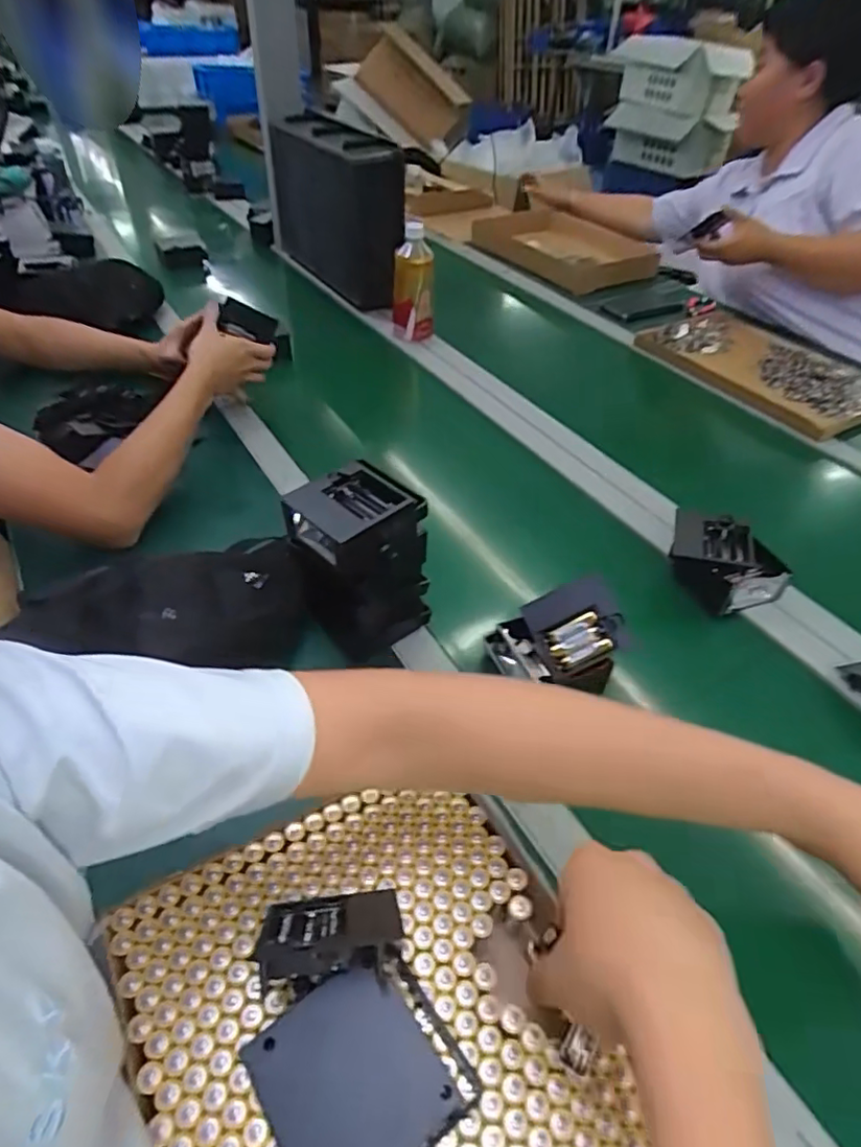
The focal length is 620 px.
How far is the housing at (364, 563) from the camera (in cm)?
57.2
